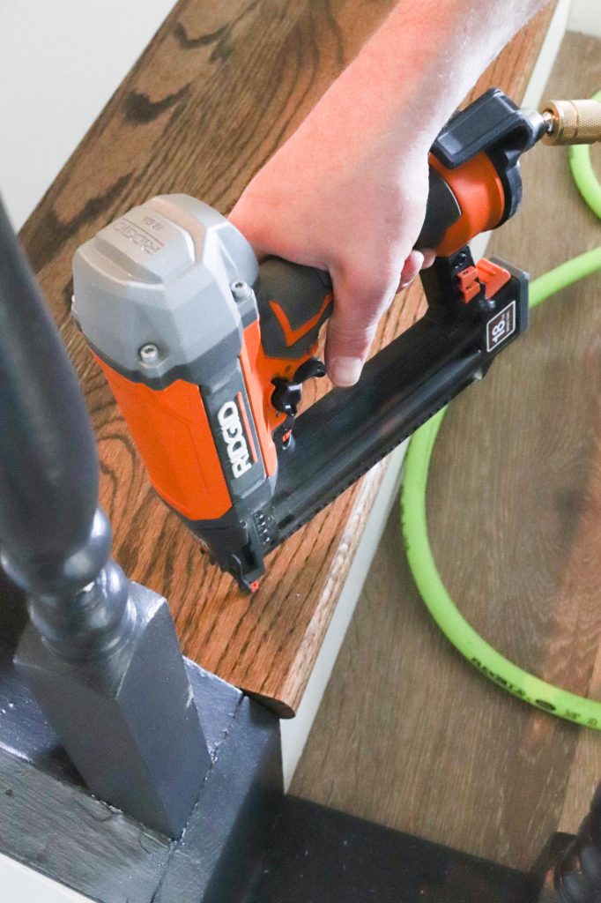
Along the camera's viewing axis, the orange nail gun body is 26.1 inches out.
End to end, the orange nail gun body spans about 9.8 inches.
